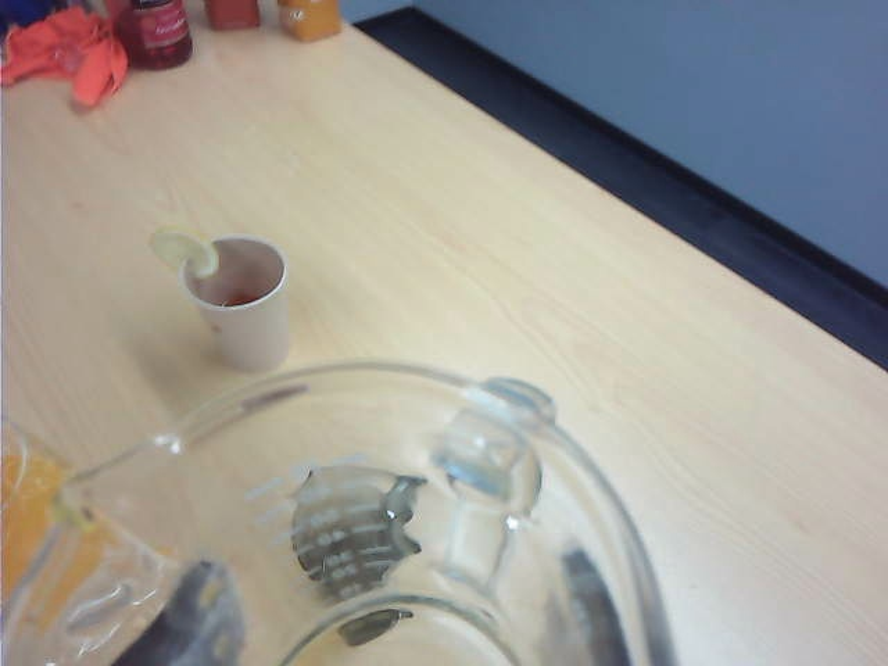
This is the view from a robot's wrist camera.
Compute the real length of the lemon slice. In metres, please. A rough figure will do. 0.05 m
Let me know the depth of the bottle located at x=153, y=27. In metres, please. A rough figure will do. 0.76 m
